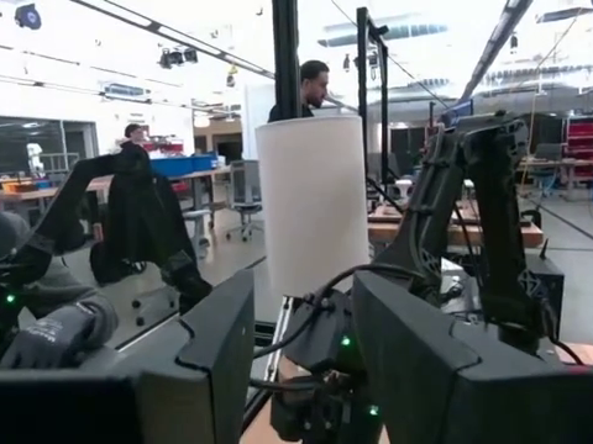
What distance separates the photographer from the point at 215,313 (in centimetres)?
7.6

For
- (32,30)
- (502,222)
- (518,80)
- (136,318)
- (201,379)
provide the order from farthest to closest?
1. (518,80)
2. (32,30)
3. (136,318)
4. (502,222)
5. (201,379)

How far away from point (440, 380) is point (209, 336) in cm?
3.8

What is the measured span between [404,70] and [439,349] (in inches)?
221.18

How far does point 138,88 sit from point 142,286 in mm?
2858

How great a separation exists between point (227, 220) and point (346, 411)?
204.80 inches

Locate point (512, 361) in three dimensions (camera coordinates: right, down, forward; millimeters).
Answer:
(33, 21, 63)

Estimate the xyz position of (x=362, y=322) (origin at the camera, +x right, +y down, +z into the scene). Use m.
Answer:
(0.016, 0.025, 0.100)

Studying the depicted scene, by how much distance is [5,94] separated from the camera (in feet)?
14.201

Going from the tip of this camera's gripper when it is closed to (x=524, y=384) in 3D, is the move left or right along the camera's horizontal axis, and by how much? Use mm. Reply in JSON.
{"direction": "right", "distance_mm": 23}

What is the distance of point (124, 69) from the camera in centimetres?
505.8

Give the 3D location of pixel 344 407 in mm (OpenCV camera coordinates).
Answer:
(43, 170, 370)

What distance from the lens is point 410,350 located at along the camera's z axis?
7.5cm

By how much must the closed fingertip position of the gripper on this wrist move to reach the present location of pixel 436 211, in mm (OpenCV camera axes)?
(154, -30, 355)

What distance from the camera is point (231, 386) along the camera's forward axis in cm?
7.3

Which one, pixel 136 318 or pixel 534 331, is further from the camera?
pixel 136 318

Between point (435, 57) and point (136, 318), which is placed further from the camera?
point (435, 57)

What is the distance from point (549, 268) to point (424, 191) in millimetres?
2275

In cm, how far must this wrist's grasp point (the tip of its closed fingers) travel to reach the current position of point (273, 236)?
47.2

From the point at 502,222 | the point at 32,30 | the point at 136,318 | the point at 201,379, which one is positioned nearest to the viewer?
the point at 201,379

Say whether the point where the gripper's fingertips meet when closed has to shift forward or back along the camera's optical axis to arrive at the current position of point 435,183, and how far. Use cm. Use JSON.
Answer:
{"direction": "forward", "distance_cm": 37.3}

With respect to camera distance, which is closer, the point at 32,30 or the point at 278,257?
the point at 278,257

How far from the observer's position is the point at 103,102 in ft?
16.294

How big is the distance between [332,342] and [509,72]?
575.4cm

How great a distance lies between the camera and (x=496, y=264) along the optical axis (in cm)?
57.8

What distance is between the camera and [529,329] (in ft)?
1.963

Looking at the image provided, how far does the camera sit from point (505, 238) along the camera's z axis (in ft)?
1.817
